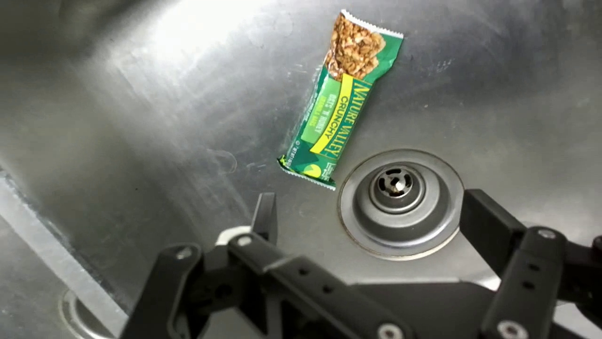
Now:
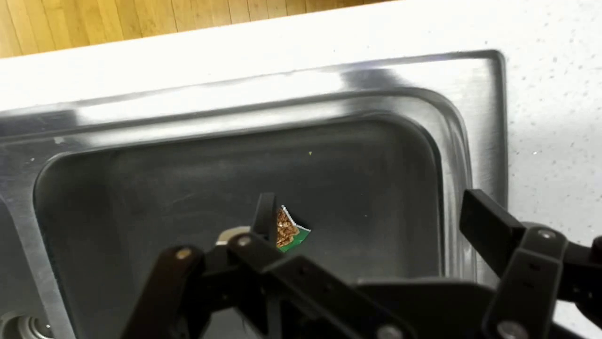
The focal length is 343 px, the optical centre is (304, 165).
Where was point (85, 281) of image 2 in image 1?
[87, 206]
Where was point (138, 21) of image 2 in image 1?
out of view
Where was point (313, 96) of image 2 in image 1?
out of view
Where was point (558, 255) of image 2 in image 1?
on the gripper
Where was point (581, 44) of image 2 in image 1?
out of view
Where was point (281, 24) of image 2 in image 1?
out of view
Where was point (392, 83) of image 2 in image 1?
out of view
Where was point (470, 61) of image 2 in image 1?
out of view
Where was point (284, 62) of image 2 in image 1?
out of view
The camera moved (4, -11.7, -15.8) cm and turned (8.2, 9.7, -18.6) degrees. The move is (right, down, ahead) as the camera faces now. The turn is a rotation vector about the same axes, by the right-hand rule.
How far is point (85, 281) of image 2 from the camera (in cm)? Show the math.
Same point in image 1: (87, 206)
Lens distortion: small
With the camera's turn undone = (87, 206) rotated by (-8.2, -9.7, 18.6) degrees = (-19, 172)
Disparity in y = 172 - 281 = -109 px
Pixels from centre = 172 - 165 = 7 px
Depth = (focal length × move down - pixels from centre × move ahead) / disparity = (343 × (-11.7) - 7 × (-15.8)) / (-109) = (-4013.1 - (-110.6)) / (-109) = -3902.5 / (-109) = 35.8 cm
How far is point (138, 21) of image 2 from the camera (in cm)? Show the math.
Same point in image 1: out of view, so can't triangulate
Depth ≈ 112.7 cm
